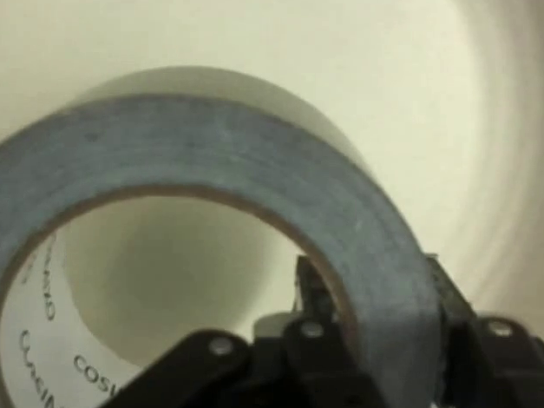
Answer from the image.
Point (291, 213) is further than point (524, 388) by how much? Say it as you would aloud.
One inch.
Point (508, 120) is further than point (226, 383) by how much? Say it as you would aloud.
Five inches.
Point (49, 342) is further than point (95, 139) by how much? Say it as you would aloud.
Two inches.
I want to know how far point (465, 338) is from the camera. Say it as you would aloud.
Five inches.
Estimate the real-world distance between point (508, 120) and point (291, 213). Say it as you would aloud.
Five inches.
